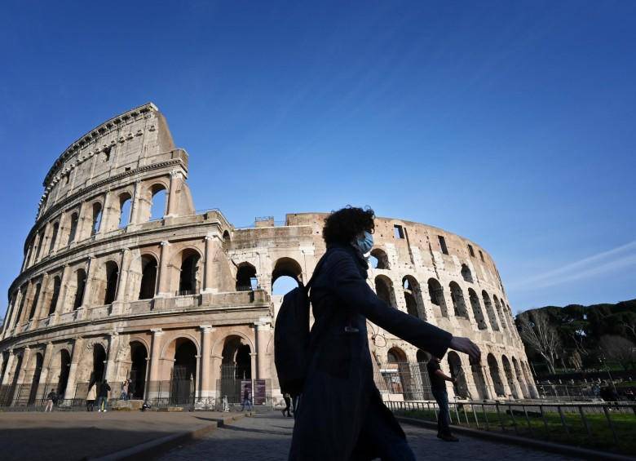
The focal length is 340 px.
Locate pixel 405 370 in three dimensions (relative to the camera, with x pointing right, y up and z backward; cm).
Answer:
(523, -832, -2055)

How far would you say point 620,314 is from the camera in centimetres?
3962

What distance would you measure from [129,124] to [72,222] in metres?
8.05

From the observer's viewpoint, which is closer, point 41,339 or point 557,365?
point 41,339

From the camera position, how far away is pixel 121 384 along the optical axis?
16.3 meters

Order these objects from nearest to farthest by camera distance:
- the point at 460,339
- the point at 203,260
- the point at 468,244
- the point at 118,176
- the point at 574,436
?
the point at 460,339
the point at 574,436
the point at 203,260
the point at 118,176
the point at 468,244

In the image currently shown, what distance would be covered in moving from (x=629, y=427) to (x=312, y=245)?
1738 cm

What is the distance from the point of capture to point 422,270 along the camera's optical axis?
2467 cm

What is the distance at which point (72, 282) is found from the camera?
2081cm

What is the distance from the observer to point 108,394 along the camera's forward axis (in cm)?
1616

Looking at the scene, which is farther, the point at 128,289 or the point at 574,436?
the point at 128,289

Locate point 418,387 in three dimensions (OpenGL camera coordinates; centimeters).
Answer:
(478, -743, -1633)

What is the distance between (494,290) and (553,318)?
979 inches

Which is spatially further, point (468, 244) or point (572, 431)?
point (468, 244)

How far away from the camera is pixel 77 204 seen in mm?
23656

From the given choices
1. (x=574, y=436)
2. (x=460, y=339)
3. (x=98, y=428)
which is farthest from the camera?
(x=98, y=428)

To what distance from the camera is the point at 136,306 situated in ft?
58.7

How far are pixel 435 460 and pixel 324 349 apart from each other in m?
3.69

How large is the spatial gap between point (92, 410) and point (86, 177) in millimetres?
17029

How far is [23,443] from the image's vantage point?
169 inches

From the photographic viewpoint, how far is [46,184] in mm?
30875

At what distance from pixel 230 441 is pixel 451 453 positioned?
3.70 m

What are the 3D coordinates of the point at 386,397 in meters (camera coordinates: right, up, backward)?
(3.59, -8.82, -18.17)
